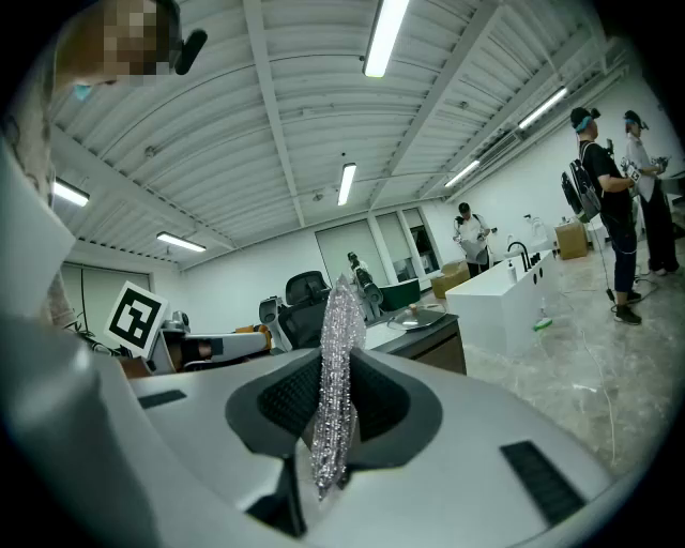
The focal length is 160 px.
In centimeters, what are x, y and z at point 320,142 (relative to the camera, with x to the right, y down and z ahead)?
(-28.4, -169.4, 182.5)

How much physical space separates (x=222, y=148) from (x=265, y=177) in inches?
32.12

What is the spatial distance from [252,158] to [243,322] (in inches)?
140.82

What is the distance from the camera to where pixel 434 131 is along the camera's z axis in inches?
76.98

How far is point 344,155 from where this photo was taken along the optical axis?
7.248 ft

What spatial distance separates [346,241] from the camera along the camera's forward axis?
170.41 inches

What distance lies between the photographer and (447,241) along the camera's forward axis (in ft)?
14.62

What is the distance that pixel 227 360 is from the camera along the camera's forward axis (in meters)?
0.15

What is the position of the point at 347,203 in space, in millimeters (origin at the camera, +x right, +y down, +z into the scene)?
(140, -1675, 3944)

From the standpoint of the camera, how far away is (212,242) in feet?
10.42

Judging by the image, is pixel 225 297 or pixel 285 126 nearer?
pixel 285 126

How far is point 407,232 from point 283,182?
3576mm

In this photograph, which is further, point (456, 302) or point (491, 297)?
point (456, 302)

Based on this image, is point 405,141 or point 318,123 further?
point 405,141

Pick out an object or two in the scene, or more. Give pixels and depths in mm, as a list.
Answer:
- lid (419, 317): 729 mm

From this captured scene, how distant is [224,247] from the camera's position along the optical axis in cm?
360.9

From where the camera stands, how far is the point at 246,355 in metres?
0.17

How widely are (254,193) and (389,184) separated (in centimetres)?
290.2
